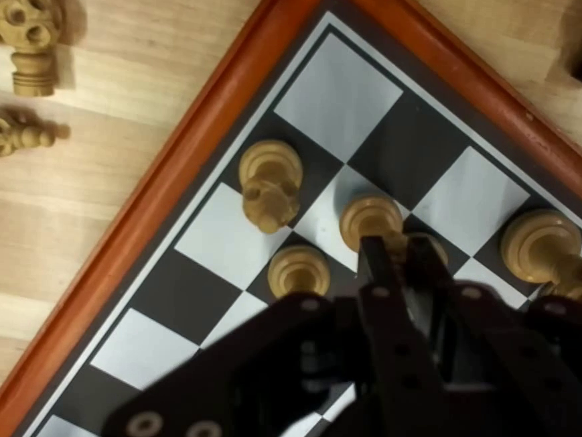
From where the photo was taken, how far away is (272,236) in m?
0.233

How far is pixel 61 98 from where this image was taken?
0.229m

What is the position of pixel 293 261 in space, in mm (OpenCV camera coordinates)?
(1, 20, 227)

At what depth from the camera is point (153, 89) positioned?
22.8 cm

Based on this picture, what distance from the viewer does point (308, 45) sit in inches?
8.01

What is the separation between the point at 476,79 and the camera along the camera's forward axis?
0.701 feet

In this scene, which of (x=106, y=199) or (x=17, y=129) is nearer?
(x=17, y=129)

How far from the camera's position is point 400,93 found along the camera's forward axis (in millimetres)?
211

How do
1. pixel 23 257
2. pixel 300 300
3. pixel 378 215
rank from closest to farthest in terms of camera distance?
pixel 300 300 → pixel 378 215 → pixel 23 257

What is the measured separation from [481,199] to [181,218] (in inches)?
5.52

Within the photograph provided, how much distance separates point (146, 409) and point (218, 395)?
0.012m

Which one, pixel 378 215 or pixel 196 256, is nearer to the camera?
pixel 378 215

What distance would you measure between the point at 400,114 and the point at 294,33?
0.057 metres

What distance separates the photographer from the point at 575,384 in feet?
0.281

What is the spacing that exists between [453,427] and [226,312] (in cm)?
18.0

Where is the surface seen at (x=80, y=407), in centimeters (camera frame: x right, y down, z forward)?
(-11.0, 9.9, 26.3)

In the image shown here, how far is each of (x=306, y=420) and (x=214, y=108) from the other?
0.173m

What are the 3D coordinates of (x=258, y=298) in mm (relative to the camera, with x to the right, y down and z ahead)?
(-16, 39, 243)

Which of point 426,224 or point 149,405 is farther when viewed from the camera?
point 426,224

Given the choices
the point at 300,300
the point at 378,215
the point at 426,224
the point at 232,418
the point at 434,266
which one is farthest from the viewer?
the point at 426,224

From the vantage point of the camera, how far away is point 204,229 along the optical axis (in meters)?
0.229

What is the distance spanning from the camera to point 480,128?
0.218m
